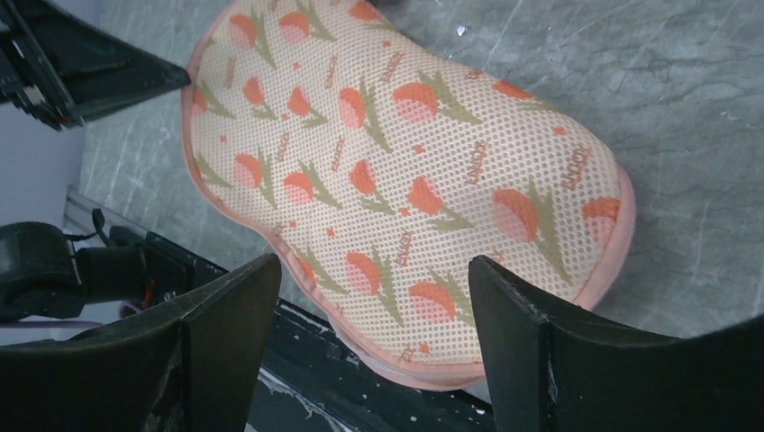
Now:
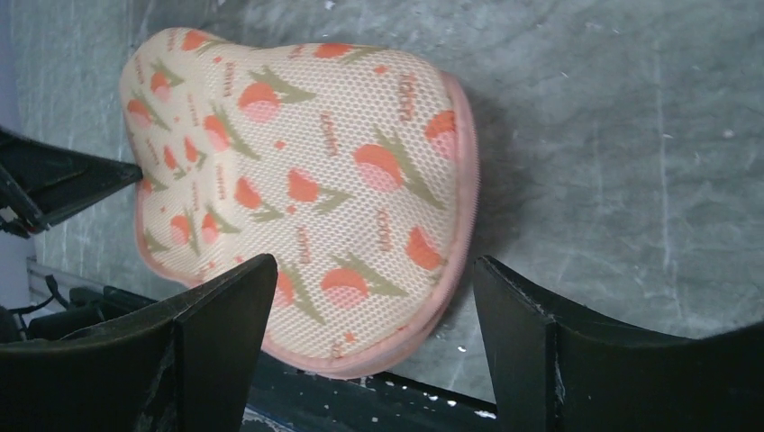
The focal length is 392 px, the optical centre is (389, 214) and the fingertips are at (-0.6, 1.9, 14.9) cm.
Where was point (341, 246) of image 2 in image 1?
[443, 265]
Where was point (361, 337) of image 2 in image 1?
[436, 354]
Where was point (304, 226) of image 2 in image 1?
[413, 232]
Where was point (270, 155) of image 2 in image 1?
[404, 154]
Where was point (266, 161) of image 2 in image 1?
[396, 157]
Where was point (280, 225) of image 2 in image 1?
[387, 220]
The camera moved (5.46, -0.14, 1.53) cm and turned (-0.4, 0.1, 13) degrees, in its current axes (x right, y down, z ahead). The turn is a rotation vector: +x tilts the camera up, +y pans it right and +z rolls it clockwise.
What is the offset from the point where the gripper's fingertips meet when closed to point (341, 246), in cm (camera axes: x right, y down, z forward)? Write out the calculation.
Same point in image 1: (443, 265)
Lens distortion: small
Without the rotation = (443, 265) rotated by (0.4, -0.1, -13) degrees = (452, 249)
Shift in x = 452 - 341 = 111 px
Pixels from centre = 452 - 389 = 63 px
Depth = (focal length * move right - pixels from centre * move ahead) / shift = (392 * 5.46 - 63 * 1.53) / 111 = (2140.32 - 96.39) / 111 = 2043.93 / 111 = 18.4 cm
Right of the camera = (x - centre x) * depth / focal length = (341 - 389) * 18.4 / 392 = -2.3 cm
Down from the camera = (y - centre y) * depth / focal length = (246 - 214) * 18.4 / 392 = 1.5 cm
Offset = (right, down, depth) - fingertips = (-2.3, 1.5, 18.4) - (-0.6, 1.9, 14.9) = (-1.7, -0.4, 3.5) cm
Between the fingers? no
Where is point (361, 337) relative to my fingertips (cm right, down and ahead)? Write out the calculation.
Same point in image 1: (436, 354)
Lens distortion: small
Without the rotation = (436, 354) rotated by (0.4, -0.1, -13) degrees = (465, 337)
Shift in x = 465 - 361 = 104 px
Pixels from centre = 465 - 389 = 76 px
Depth = (focal length * move right - pixels from centre * move ahead) / shift = (392 * 5.46 - 76 * 1.53) / 104 = (2140.32 - 116.28) / 104 = 2024.04 / 104 = 19.5 cm
Right of the camera = (x - centre x) * depth / focal length = (361 - 389) * 19.5 / 392 = -1.4 cm
Down from the camera = (y - centre y) * depth / focal length = (337 - 214) * 19.5 / 392 = 6.1 cm
Offset = (right, down, depth) - fingertips = (-1.4, 6.1, 19.5) - (-0.6, 1.9, 14.9) = (-0.8, 4.2, 4.6) cm
Between the fingers? no
